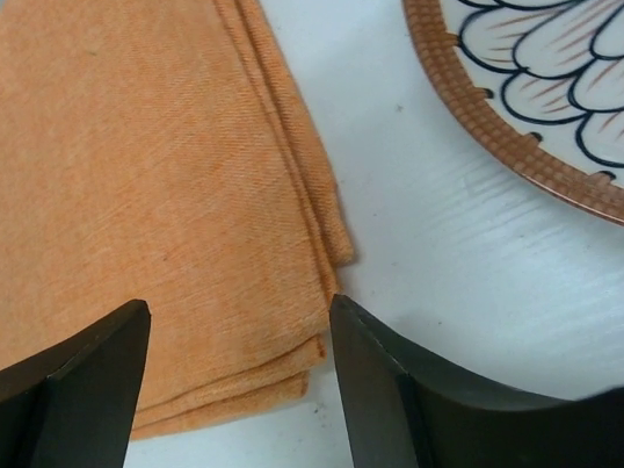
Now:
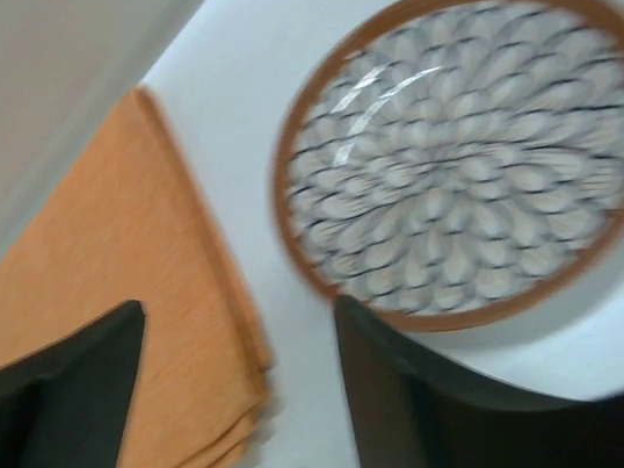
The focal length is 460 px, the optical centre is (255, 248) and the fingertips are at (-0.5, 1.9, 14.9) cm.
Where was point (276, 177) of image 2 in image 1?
out of view
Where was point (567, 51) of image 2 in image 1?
out of view
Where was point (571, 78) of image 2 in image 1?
out of view
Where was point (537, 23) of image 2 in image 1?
out of view
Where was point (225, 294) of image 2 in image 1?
[280, 141]
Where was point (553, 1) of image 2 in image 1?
out of view
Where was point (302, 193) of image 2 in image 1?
out of view
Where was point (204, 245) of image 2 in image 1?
[245, 58]
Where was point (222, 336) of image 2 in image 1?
[274, 206]
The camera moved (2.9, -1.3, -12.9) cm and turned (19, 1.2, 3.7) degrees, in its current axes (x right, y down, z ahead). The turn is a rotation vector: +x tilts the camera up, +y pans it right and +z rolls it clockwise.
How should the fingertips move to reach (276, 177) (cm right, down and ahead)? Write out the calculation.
Same point in image 1: out of view, so can't triangulate
Depth ≈ 30.9 cm
Right of the camera = (x - centre x) × depth / focal length = (276 - 255) × 30.9 / 460 = 1.4 cm
Down from the camera = (y - centre y) × depth / focal length = (177 - 248) × 30.9 / 460 = -4.8 cm
From the fingertips = (right, down, depth) - fingertips = (1.4, -4.8, 30.9) - (-0.5, 1.9, 14.9) = (1.9, -6.7, 16.0) cm
Between the fingers? no
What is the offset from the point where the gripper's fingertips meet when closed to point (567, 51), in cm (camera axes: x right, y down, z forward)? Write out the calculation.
Same point in image 1: out of view, so can't triangulate
Depth ≈ 23.0 cm
Right of the camera ≈ 15.9 cm
Down from the camera ≈ -10.0 cm
From the fingertips = (right, down, depth) - fingertips = (15.9, -10.0, 23.0) - (-0.5, 1.9, 14.9) = (16.4, -11.9, 8.1) cm
Between the fingers? no
